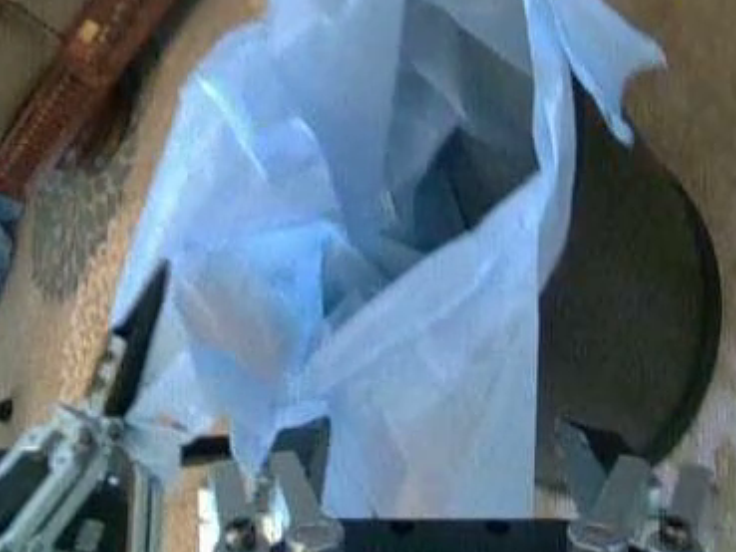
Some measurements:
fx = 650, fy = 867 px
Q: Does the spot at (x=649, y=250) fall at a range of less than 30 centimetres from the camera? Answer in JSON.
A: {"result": false}
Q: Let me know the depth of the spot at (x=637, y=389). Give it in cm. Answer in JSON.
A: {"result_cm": 41.2}
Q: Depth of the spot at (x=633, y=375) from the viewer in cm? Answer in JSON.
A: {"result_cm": 40.3}
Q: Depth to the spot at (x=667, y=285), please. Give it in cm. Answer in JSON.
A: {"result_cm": 41.1}
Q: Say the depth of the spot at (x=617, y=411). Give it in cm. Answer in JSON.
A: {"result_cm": 40.8}
